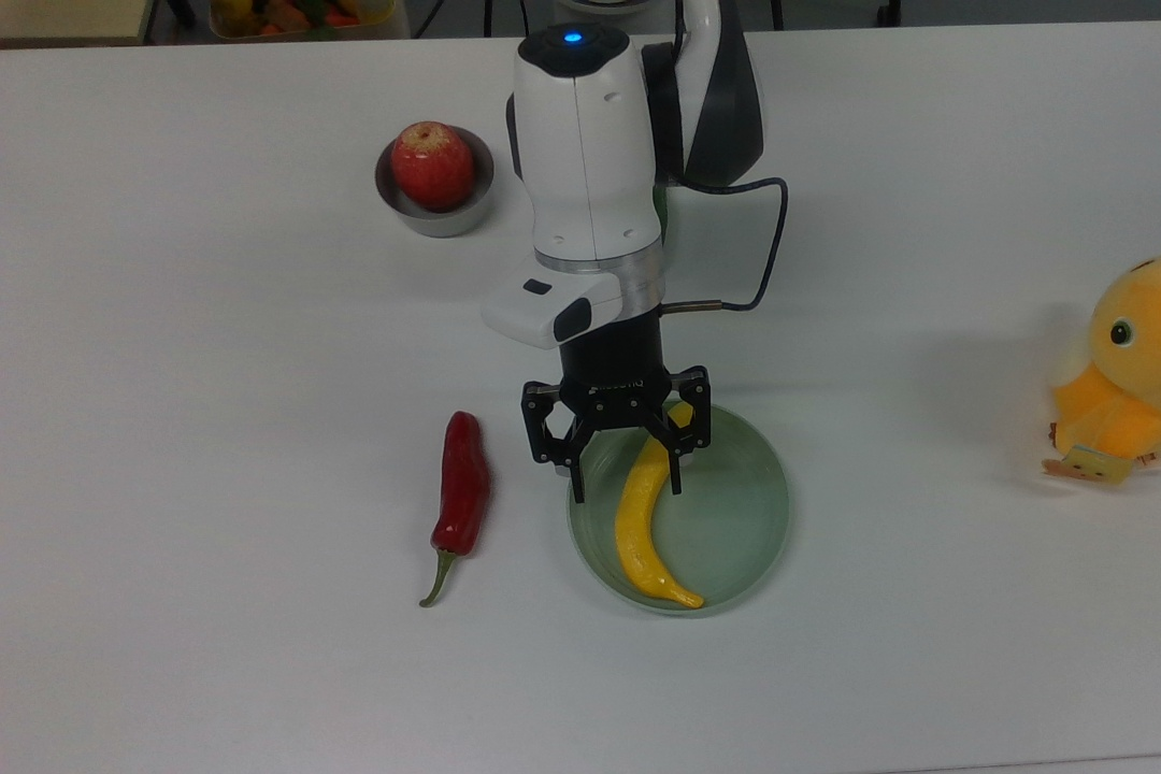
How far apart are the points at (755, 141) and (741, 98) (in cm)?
3.6
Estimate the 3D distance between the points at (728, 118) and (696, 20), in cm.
7.4
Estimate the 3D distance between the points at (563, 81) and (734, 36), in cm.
15.9
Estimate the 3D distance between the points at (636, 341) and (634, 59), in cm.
18.6
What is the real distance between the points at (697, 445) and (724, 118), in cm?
24.3
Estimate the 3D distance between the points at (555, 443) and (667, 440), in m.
0.088
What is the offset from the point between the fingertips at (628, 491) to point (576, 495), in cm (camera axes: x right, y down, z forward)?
-4.0, 0.1, -1.6
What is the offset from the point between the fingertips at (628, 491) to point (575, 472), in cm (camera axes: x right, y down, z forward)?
-3.9, -1.8, -2.8
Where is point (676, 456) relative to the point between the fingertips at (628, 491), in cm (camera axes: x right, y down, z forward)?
3.9, -3.1, -3.0
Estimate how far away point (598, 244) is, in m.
0.613
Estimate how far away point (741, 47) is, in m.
0.668
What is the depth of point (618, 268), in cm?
62.4
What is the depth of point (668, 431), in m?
0.723
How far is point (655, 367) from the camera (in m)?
0.688
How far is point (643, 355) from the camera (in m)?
0.673
